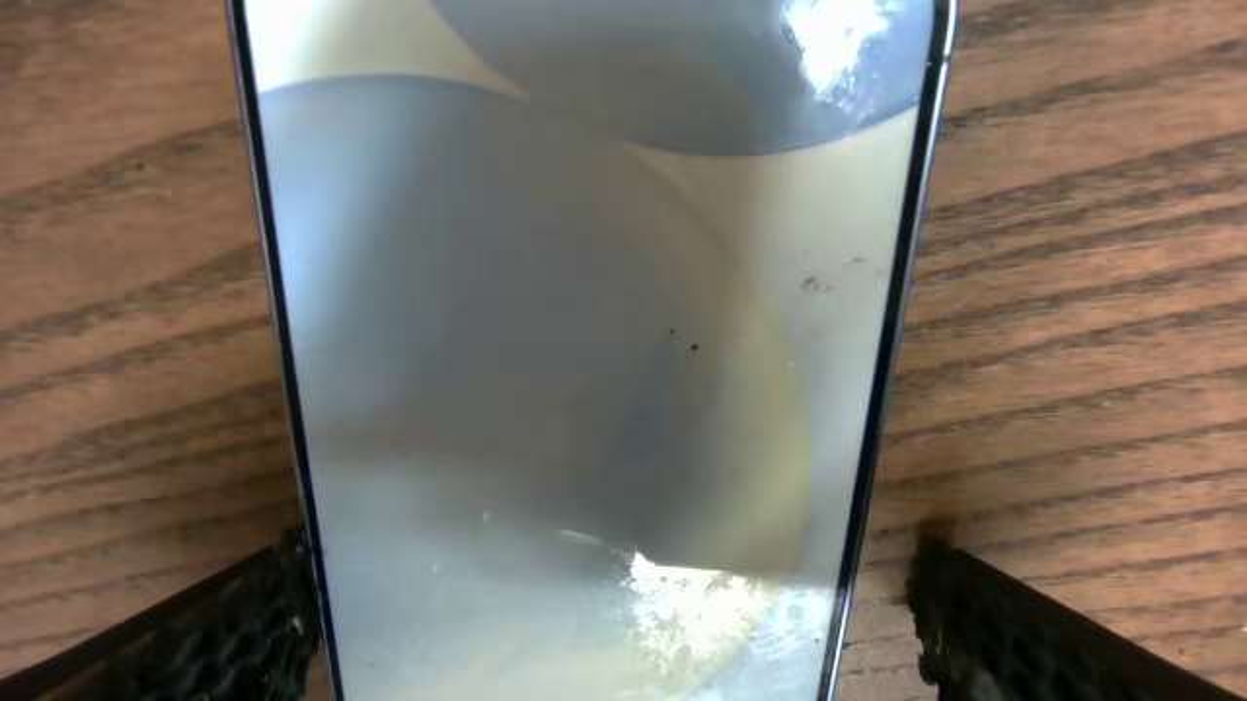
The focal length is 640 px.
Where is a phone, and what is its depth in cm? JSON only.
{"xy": [591, 187], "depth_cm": 7.3}
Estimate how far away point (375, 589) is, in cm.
9.0
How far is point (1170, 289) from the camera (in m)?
0.080
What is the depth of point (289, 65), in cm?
6.9
